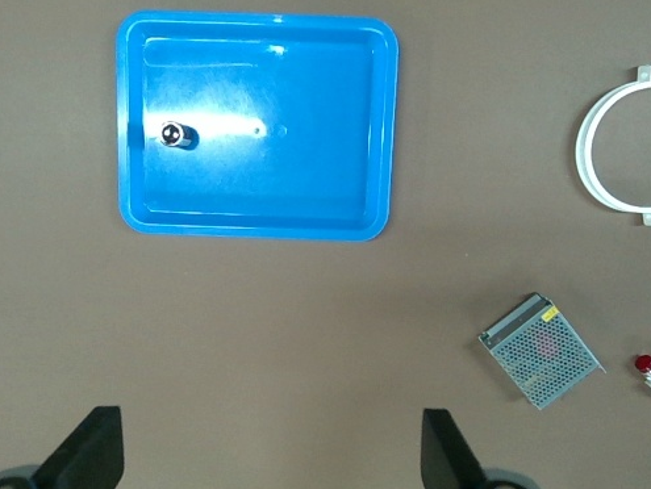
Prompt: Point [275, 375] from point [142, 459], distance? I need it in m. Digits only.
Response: 0.227

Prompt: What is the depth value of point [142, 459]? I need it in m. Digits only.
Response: 0.704

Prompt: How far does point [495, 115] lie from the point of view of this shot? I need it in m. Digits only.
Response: 0.649

